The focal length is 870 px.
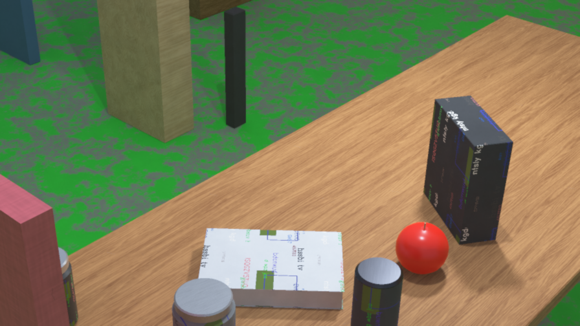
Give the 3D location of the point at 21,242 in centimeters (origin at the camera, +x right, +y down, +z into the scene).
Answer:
(-14.4, 4.3, 46.6)

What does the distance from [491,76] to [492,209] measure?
2.104 ft

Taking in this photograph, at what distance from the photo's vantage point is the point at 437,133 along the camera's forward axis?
1476 millimetres

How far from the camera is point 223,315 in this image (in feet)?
3.773

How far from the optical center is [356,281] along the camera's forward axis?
1.177 m

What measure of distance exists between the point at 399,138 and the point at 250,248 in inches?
19.66

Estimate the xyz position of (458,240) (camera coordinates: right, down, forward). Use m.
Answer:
(0.278, 0.127, 1.438)

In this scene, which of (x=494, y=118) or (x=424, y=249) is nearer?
(x=424, y=249)

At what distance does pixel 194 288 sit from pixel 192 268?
0.631 ft

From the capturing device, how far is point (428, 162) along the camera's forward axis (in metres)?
1.531

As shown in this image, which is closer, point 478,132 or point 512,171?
point 478,132

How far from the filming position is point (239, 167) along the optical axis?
5.337 feet

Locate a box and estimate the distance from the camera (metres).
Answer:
[467,169], 1.375 metres

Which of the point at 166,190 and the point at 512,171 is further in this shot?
the point at 166,190

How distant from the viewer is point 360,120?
1792 mm

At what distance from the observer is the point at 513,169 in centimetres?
164.3

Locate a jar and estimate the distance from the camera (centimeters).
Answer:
(204, 304), 115.2 centimeters

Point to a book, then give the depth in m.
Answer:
(276, 267), 1.323 m

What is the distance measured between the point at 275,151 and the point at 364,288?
56.0cm

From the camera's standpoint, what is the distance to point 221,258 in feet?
4.393
